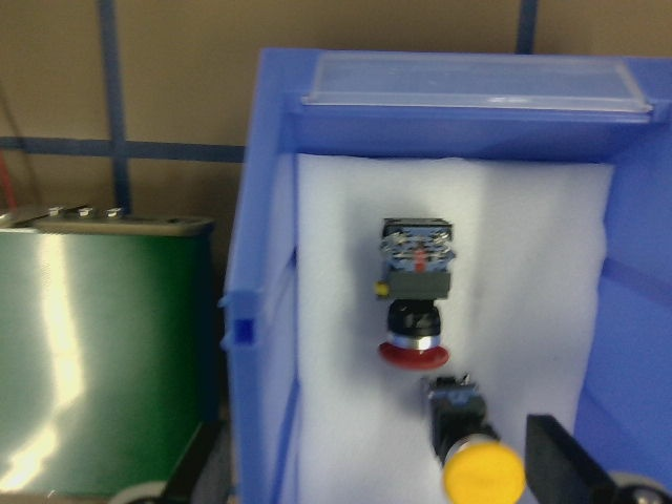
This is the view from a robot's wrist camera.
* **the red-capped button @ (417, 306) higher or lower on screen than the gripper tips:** higher
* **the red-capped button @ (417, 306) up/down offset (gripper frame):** up 1.8 centimeters
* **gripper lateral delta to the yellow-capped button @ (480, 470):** right 5.3 centimeters
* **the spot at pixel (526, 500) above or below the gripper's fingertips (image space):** below
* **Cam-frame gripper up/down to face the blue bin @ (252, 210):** up
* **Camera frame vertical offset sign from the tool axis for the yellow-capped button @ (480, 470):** down
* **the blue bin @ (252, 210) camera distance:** 18.5 centimeters
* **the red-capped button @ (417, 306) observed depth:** 25.7 centimeters
